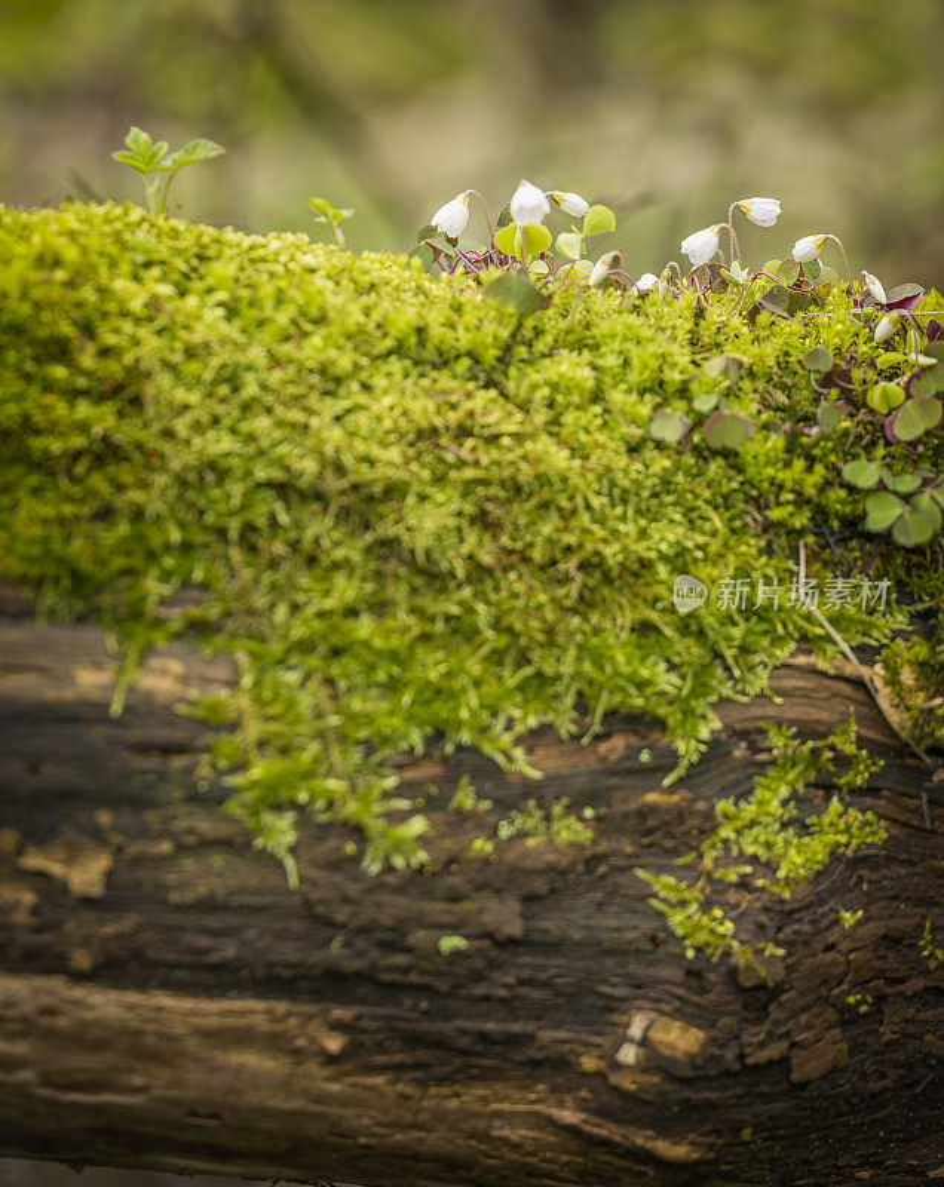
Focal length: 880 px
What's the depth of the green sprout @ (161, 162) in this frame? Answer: 32.7 cm
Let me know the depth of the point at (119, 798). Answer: 24.2 cm
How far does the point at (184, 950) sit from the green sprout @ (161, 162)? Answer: 27.4 cm
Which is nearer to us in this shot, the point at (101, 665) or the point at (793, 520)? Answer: The point at (101, 665)
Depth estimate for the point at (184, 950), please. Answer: 24.4 cm
